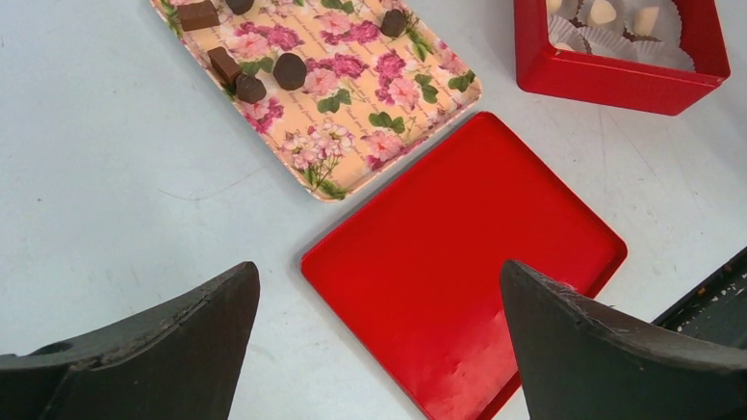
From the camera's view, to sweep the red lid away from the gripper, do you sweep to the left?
no
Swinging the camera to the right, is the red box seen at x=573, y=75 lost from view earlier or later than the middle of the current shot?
later
